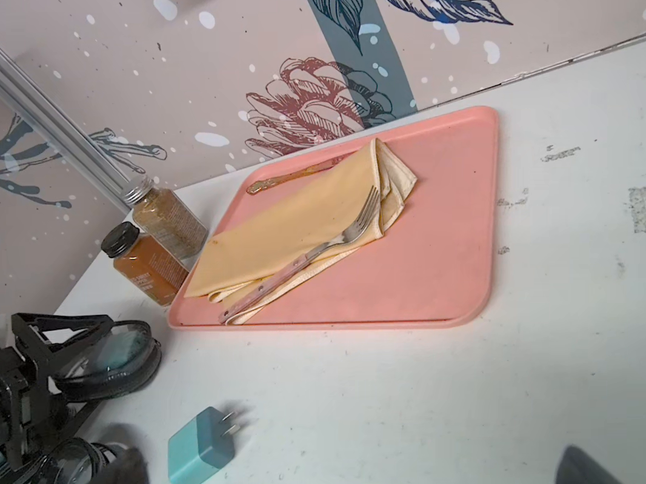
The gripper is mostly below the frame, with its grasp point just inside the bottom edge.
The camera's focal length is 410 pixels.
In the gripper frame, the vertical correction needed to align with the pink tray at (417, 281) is 11 centimeters down.
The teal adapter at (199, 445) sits 28 centimeters from the gripper's fingertips.
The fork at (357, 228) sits 43 centimeters from the camera.
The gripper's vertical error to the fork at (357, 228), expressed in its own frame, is 10 centimeters down.
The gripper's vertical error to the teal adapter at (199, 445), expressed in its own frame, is 20 centimeters down.
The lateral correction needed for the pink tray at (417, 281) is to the right.
